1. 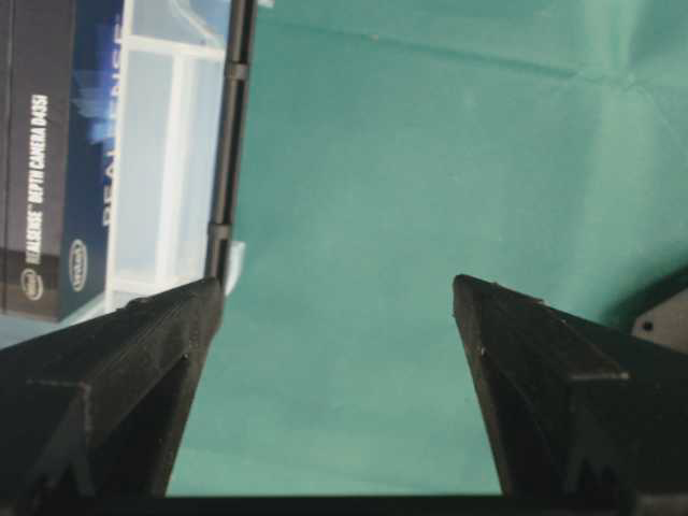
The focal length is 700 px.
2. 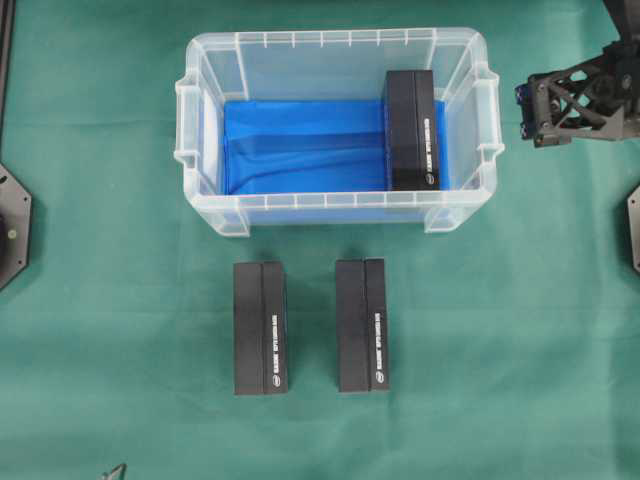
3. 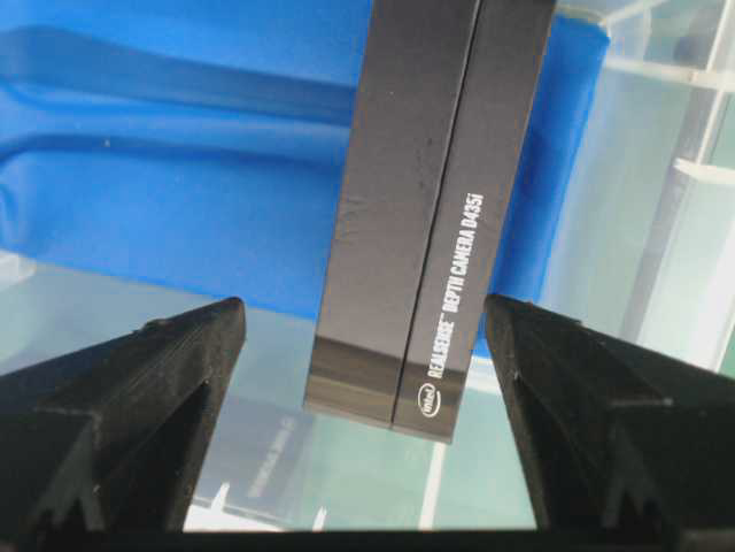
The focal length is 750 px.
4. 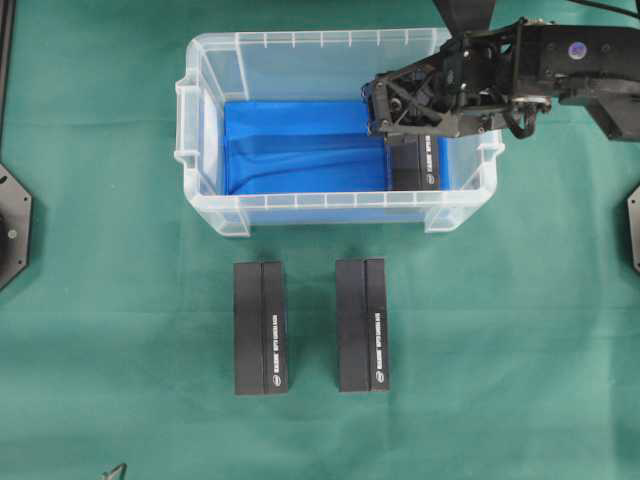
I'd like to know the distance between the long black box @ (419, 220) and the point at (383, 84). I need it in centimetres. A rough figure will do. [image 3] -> ~4 cm
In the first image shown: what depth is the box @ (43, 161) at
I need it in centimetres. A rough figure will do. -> ~25 cm
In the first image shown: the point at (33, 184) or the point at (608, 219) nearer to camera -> the point at (33, 184)
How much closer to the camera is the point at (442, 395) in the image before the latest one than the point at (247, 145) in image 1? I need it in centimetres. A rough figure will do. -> 12 cm
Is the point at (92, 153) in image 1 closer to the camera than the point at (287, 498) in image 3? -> yes
